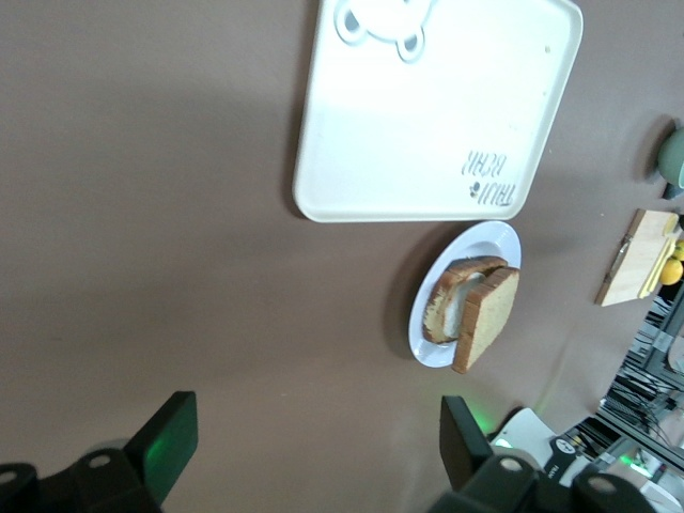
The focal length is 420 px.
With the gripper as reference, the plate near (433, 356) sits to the right.
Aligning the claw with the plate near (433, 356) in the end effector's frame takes 13.0 cm right and 10.4 cm down.
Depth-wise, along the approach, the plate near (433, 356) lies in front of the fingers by 39.7 cm.
